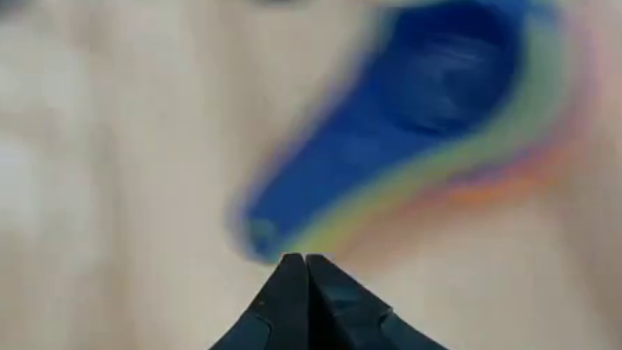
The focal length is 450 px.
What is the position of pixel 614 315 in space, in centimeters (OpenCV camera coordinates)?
(11.8, 5.5, 18.6)

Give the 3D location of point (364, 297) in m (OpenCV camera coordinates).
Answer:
(0.009, 0.022, 0.081)

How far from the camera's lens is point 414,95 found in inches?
9.24

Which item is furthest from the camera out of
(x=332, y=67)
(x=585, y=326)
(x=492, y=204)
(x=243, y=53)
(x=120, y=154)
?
(x=120, y=154)

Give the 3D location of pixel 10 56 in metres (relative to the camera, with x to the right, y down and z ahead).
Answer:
(-0.275, -0.109, 0.390)

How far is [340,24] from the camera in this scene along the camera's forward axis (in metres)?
0.26

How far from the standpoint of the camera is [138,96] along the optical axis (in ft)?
1.03

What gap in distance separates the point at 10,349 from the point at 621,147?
15.51 inches

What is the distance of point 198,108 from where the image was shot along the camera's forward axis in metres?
0.29

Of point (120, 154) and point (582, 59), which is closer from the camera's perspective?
point (582, 59)

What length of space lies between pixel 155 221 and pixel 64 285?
3.59 inches

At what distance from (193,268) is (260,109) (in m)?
0.10

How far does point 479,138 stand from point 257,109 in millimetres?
124

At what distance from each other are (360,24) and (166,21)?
0.15 meters

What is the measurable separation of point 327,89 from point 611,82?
0.13 meters

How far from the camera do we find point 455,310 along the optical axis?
8.13 inches

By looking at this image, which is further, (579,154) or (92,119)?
(92,119)

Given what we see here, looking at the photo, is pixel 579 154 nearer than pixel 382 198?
Yes

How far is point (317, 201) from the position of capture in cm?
24.3

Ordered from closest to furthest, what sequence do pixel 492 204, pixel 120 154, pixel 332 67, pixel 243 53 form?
pixel 492 204 < pixel 332 67 < pixel 243 53 < pixel 120 154

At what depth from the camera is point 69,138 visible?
33.3cm

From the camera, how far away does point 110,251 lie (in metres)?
0.29

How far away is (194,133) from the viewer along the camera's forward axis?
286 mm
